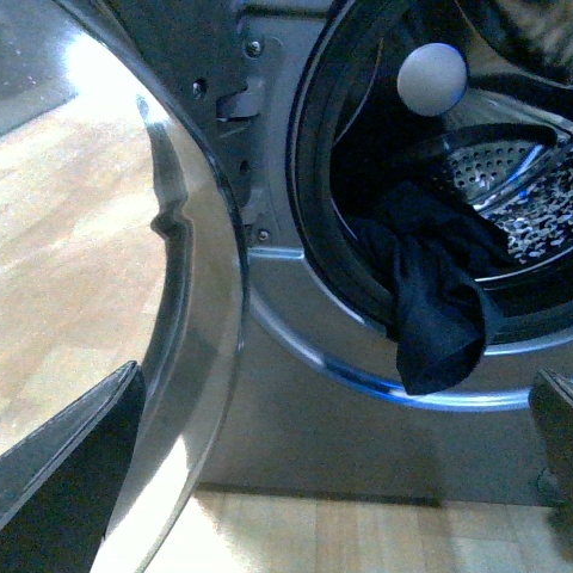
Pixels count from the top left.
the clothes at [432, 305] L/R ... right
the clothes at [432, 305] distance from lens (mm) ... 447
